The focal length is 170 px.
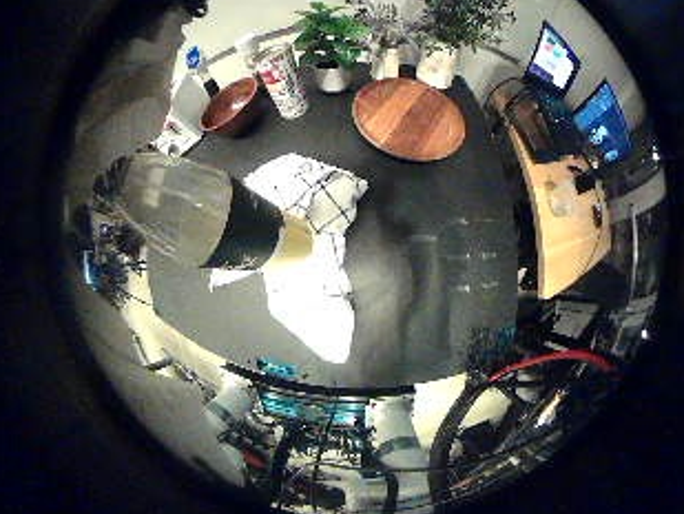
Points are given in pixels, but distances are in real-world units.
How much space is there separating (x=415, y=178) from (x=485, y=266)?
242 mm

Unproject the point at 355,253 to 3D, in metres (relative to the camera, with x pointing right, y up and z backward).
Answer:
(0.024, 0.006, -0.306)

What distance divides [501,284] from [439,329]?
0.172m

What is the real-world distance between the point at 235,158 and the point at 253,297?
339 mm

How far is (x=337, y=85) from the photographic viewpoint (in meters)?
0.259

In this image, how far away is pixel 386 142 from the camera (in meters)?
0.256

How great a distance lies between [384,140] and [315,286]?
29.3 cm

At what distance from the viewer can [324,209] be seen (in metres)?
0.270

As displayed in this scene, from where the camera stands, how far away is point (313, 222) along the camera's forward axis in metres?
0.281

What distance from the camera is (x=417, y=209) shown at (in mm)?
287

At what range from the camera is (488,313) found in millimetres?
274

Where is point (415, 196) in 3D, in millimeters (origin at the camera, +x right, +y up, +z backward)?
(142, 115, -286)

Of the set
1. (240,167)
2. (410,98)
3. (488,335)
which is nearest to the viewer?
(410,98)

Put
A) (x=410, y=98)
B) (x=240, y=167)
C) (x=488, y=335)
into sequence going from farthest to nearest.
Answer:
(x=240, y=167)
(x=488, y=335)
(x=410, y=98)

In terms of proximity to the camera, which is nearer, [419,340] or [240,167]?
[419,340]

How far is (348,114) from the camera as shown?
29.7 centimetres

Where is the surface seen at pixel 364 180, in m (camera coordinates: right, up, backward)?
(0.039, 0.138, -0.278)

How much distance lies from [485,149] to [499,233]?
21.8 cm

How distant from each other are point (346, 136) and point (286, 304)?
0.366 metres

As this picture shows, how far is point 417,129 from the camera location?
0.804 feet

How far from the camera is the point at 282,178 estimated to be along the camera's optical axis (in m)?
0.278

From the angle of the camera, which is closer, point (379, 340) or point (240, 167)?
point (379, 340)
